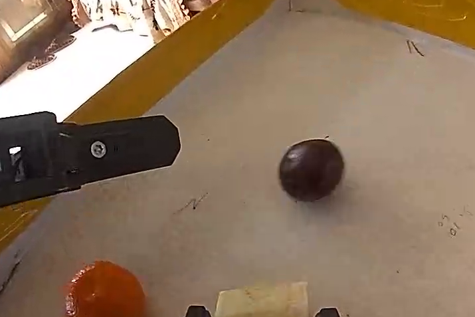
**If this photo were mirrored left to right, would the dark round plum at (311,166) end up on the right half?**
no

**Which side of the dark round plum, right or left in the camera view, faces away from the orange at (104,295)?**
right

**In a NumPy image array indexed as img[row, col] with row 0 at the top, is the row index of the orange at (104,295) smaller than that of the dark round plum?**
no

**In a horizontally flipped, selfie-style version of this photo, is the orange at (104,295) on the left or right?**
right

